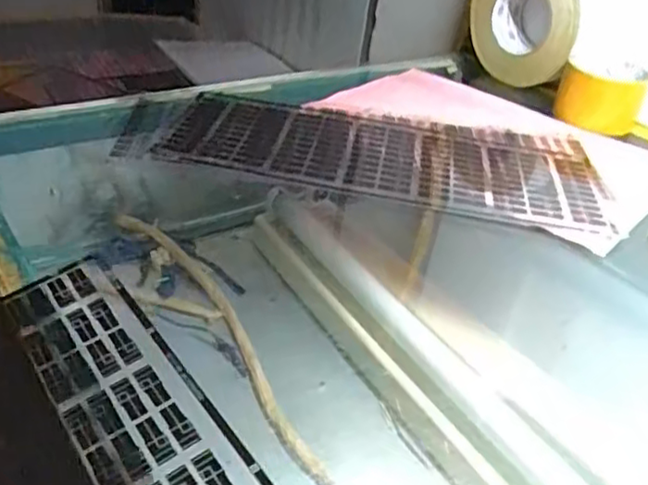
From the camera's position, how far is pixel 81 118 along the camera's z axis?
1.851ft

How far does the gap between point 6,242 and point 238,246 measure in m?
0.309

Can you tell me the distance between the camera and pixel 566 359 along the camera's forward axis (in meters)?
1.032

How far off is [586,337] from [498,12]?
0.506m

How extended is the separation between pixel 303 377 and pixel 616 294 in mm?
567

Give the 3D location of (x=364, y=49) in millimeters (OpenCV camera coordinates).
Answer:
(64, -309, 1074)

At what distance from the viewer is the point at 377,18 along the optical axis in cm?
105.0

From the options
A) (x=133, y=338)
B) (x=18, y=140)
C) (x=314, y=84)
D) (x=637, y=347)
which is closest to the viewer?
(x=133, y=338)

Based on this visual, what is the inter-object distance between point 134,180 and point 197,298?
5.78 inches

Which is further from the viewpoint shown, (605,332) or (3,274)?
(605,332)

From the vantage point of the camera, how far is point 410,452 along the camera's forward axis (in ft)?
1.719

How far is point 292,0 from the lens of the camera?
47.19 inches

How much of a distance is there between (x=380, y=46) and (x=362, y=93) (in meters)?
0.453

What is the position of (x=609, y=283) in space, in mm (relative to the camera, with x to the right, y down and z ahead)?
(397, 57, 942)

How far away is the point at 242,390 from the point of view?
53.4 centimetres

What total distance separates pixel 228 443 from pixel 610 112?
1.754ft

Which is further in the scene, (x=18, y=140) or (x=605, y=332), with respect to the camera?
(x=605, y=332)

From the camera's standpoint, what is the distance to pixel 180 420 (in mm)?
298

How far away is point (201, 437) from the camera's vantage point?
0.948 ft

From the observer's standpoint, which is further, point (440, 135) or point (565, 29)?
point (565, 29)

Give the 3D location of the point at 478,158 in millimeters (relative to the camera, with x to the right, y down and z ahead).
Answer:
(133, -72, 582)

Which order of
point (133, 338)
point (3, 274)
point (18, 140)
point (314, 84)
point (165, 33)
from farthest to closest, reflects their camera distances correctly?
point (165, 33)
point (314, 84)
point (18, 140)
point (3, 274)
point (133, 338)

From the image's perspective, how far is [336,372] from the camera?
22.84 inches
